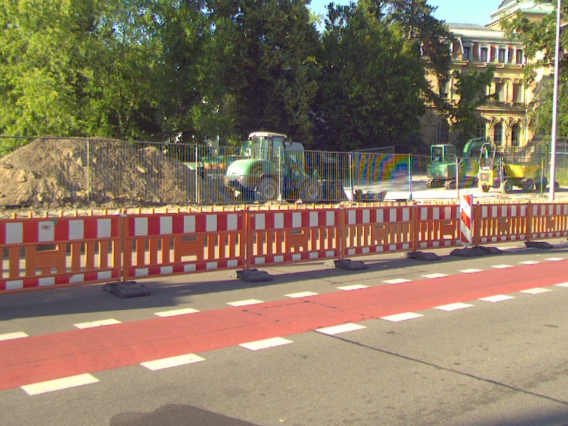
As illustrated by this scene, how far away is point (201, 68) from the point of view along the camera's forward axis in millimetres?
38836

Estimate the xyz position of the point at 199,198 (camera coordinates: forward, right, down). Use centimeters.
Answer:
(1964, -274, -44)

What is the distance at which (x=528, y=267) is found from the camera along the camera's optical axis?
437 inches

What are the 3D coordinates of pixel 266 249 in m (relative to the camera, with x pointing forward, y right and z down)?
(12.33, -0.37, 0.70)

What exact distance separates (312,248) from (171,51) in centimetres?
3102

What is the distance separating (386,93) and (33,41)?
81.2 feet

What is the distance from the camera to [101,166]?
61.6 feet

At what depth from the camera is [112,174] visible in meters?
18.8

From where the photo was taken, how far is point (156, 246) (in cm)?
1220

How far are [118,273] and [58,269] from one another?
60.0 inches

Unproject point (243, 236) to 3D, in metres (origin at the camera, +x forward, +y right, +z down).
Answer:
(14.00, -0.94, 0.51)

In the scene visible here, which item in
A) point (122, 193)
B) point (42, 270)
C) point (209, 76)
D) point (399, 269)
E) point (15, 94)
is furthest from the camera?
point (209, 76)

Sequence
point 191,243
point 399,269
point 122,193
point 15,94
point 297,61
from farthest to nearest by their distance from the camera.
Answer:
point 297,61, point 15,94, point 122,193, point 191,243, point 399,269

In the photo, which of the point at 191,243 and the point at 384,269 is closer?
the point at 384,269

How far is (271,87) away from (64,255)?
35085mm

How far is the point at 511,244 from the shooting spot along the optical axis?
14.8 metres

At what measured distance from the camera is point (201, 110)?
39.1 m

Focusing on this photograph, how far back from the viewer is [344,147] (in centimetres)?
4563

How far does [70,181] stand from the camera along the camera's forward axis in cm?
1769

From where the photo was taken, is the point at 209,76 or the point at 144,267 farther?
the point at 209,76

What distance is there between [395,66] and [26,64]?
2559 cm

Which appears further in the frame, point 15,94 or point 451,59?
point 451,59

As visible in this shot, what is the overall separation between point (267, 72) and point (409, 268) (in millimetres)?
34548
